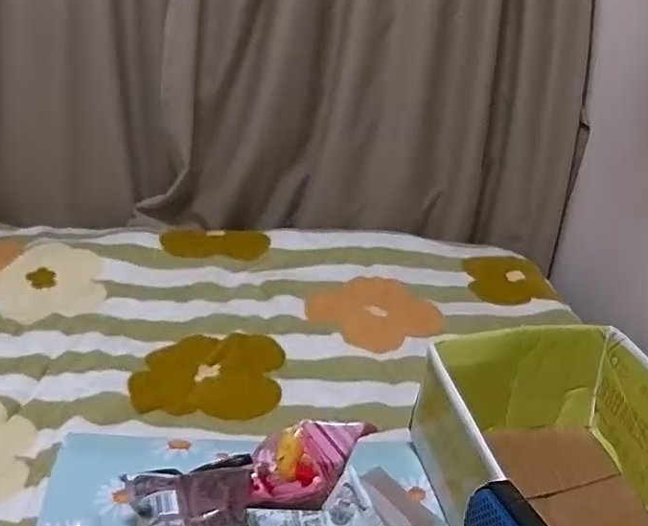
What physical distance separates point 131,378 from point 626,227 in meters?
1.223

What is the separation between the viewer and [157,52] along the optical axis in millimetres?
1440

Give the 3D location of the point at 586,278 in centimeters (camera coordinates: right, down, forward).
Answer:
(74.2, 2.9, 154.9)

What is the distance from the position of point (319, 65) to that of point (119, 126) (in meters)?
0.567

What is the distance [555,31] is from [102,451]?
1.547 metres

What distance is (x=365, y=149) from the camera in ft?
5.391

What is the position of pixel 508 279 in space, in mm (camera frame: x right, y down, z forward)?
(467, 34, 1442)

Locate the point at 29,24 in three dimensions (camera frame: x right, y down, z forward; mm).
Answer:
(-752, -661, 1345)

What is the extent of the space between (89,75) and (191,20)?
0.346 m

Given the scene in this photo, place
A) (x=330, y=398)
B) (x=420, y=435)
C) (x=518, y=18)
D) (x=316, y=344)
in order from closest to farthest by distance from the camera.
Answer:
(x=420, y=435)
(x=330, y=398)
(x=316, y=344)
(x=518, y=18)

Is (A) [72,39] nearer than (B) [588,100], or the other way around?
(A) [72,39]

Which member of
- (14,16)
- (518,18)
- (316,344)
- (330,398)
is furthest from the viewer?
(518,18)

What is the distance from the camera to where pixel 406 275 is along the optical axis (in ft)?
4.569

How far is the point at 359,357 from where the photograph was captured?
3.604ft

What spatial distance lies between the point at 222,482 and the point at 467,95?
140.9 cm

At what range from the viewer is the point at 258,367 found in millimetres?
1023

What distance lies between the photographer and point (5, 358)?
0.944 m

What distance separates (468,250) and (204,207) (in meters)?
0.735

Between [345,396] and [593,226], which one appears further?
[593,226]

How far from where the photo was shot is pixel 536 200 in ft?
5.498

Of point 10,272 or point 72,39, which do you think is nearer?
point 10,272

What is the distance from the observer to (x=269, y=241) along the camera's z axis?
145.6cm

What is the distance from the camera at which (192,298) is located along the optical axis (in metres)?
1.228
